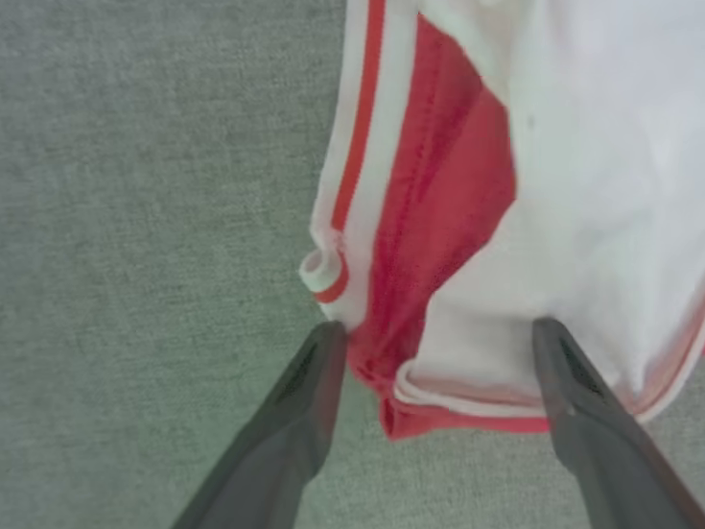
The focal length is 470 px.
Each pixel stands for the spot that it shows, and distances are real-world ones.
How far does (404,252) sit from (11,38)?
97 mm

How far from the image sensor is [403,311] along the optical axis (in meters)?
0.109

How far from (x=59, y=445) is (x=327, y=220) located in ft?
0.292

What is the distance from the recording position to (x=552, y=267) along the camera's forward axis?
9.9cm

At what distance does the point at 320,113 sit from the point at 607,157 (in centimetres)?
6.4

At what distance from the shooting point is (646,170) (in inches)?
3.56

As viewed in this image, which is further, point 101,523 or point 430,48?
point 101,523

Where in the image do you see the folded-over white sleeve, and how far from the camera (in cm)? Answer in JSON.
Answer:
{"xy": [649, 113], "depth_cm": 8.8}

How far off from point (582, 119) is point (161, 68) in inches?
3.59

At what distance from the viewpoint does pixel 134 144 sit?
11.4 cm

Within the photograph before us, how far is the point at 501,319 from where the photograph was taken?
0.104m

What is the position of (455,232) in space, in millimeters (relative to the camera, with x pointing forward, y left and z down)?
(103, -23, -7)

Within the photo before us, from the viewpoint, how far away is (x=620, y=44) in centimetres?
8.6

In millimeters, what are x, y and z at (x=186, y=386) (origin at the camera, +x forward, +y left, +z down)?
(125, 40, 30)

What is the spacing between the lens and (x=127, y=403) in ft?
0.417

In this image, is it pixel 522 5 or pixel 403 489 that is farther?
pixel 403 489

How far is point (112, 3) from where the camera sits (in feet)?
0.358
